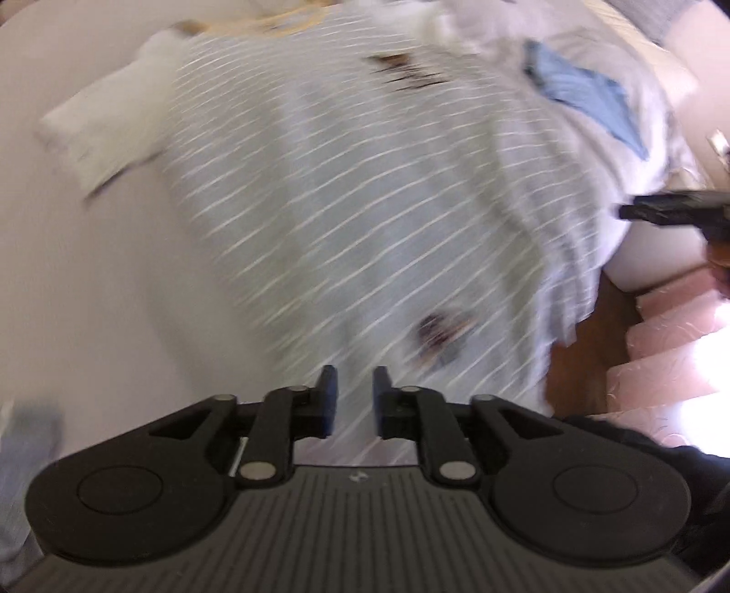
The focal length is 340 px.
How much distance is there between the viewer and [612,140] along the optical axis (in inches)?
17.86

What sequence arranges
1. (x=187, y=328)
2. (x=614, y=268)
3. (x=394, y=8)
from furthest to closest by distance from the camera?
(x=614, y=268) > (x=394, y=8) > (x=187, y=328)

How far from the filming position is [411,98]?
34.7 cm

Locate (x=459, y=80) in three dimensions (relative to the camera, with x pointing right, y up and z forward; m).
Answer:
(0.133, 0.295, 0.387)

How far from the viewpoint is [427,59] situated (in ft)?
1.311

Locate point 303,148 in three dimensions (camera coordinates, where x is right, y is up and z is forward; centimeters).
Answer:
(-5.2, 13.1, 27.9)

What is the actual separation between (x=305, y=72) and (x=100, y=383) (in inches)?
14.78

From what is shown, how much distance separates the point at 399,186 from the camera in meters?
0.286

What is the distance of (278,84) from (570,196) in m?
0.361

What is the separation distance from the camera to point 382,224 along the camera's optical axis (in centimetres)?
26.9

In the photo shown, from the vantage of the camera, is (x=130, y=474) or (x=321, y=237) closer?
(x=130, y=474)

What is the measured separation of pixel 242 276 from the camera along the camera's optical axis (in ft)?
0.760

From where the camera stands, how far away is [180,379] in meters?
0.201

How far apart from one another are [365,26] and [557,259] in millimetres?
436

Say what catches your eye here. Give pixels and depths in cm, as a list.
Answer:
- brown floor (588, 356): 94.8 cm

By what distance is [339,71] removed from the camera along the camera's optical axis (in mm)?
346

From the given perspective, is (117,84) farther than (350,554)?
Yes

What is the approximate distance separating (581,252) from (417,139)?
22.0 cm
